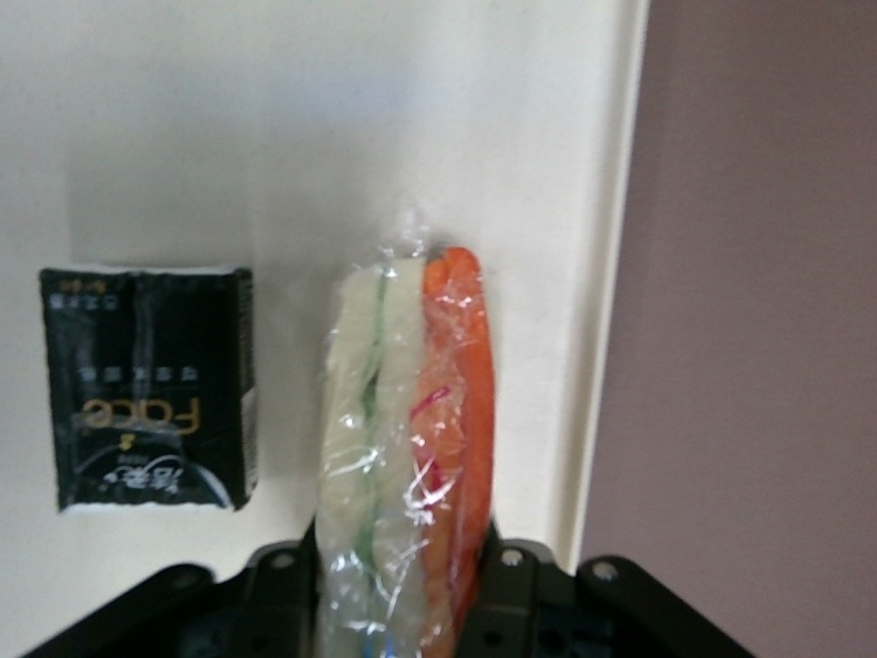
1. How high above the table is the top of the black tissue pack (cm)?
about 3.0 centimeters
